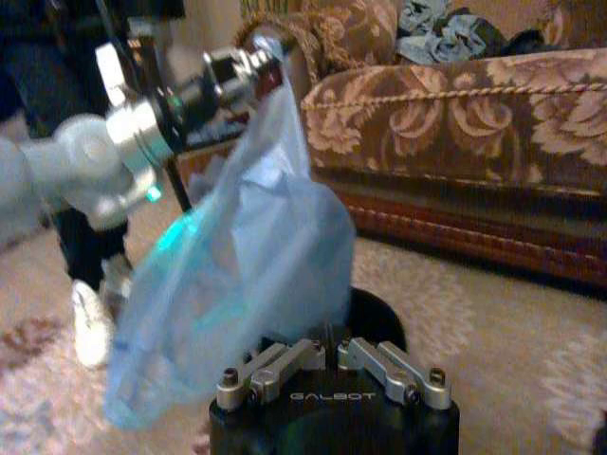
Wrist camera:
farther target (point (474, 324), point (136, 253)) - Point (136, 253)
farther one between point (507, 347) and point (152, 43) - Point (152, 43)
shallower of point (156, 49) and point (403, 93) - Point (403, 93)
